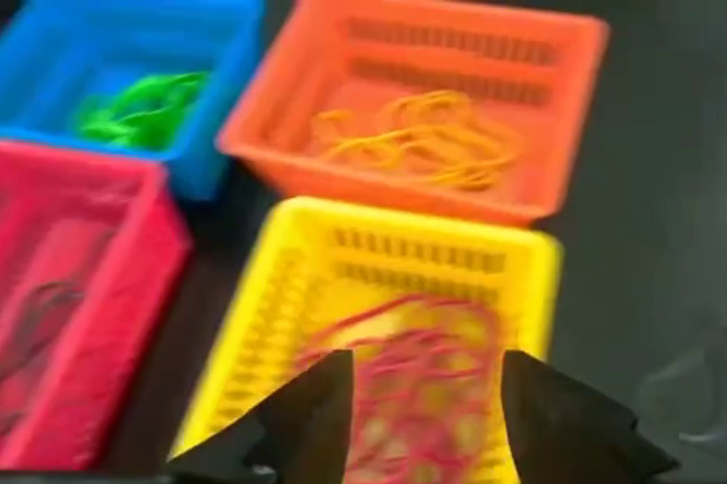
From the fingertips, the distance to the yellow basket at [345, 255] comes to 13.2 cm.
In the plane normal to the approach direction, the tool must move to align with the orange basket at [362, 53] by 2.5 cm left and 8.2 cm up.
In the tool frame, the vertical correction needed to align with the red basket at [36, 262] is 3.0 cm down.
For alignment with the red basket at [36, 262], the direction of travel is left.
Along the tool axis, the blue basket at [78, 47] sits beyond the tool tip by 26.5 cm.
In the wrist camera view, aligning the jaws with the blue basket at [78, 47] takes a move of 21.6 cm left and 9.1 cm up.
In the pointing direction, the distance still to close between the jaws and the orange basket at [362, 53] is 22.3 cm.
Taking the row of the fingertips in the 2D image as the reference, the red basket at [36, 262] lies above it.
